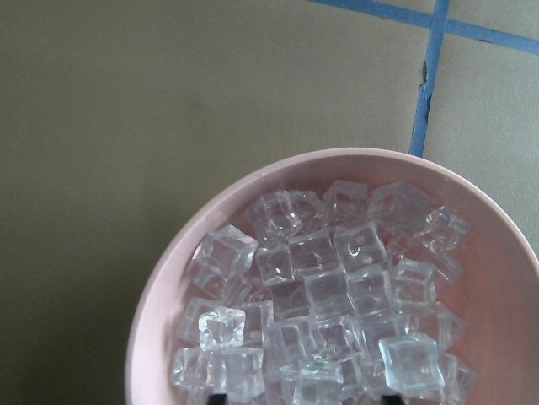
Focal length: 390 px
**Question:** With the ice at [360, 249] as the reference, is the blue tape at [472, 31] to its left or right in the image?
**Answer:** right

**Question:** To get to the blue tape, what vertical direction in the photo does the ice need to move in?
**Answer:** up

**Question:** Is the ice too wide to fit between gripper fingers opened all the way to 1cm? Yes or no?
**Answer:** yes

